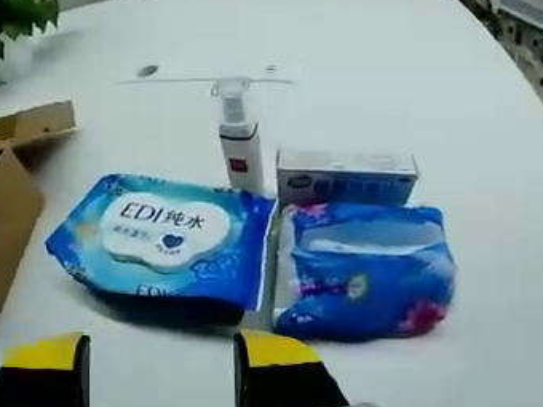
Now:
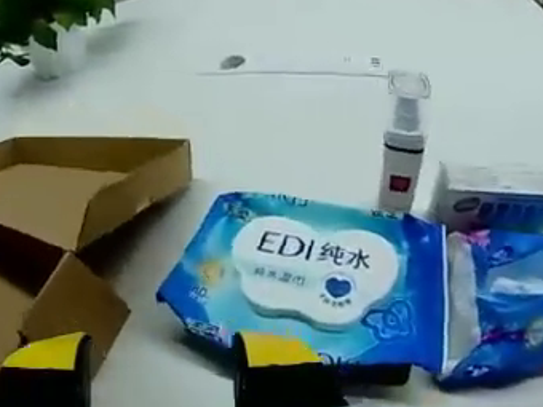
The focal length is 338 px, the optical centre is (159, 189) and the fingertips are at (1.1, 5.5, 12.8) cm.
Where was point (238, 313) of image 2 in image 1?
[102, 260]
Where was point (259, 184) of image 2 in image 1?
[135, 169]
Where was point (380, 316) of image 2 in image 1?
[205, 264]
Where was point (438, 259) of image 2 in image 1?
[264, 223]
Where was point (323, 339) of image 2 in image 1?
[157, 278]
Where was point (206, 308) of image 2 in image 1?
[80, 256]
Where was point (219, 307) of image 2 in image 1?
[89, 255]
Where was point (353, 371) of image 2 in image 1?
[181, 304]
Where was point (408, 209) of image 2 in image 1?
[250, 187]
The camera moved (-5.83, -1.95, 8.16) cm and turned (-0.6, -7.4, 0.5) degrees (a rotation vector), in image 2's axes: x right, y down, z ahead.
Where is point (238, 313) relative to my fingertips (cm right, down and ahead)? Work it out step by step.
In image 1: (102, 260)
Lens distortion: too large to triangulate
Depth ≈ 18.5 cm
Right of the camera ≈ 4.7 cm
Down from the camera ≈ 7.3 cm
Offset = (right, down, depth) - fingertips = (4.7, 7.3, 18.5) - (1.1, 5.5, 12.8) = (3.6, 1.8, 5.7) cm
If I closed now, would that point be between the fingertips? no
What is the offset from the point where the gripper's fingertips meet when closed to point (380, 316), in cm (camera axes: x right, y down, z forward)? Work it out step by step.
In image 1: (205, 264)
Lens distortion: too large to triangulate
Depth ≈ 14.6 cm
Right of the camera ≈ 12.1 cm
Down from the camera ≈ 7.0 cm
Offset = (right, down, depth) - fingertips = (12.1, 7.0, 14.6) - (1.1, 5.5, 12.8) = (11.0, 1.5, 1.8) cm
If I closed now, would that point be between the fingertips? no
